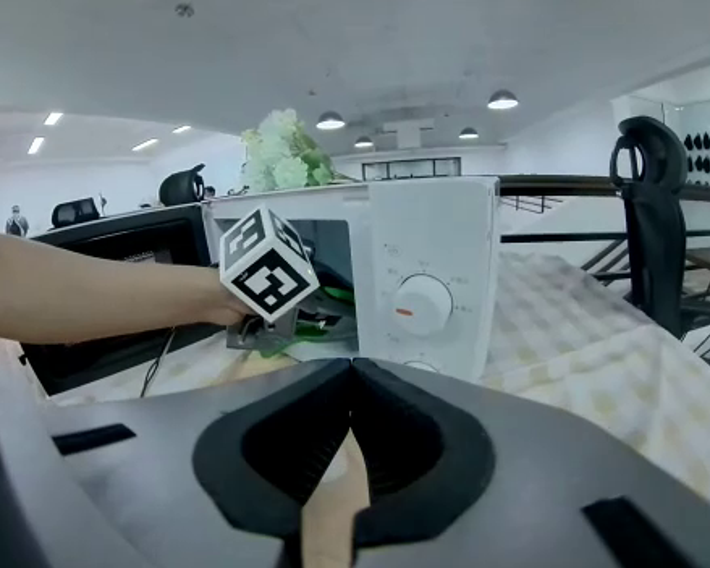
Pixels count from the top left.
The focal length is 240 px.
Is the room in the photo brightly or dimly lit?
The room is brightly lit.
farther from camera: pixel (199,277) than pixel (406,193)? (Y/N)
Y
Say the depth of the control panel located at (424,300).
0.157 metres
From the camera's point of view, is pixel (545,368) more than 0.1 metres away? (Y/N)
Y
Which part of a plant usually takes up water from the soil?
The roots usually take up water from the soil.
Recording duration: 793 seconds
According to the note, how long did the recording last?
793 seconds
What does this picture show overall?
A wide-angle view over a dark gripper shows a person's arm reaching towards an open white microwave on a checkered cloth, beside a cube with black-and-white markers, in a bright room.
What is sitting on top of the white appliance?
Pale green and white flowers
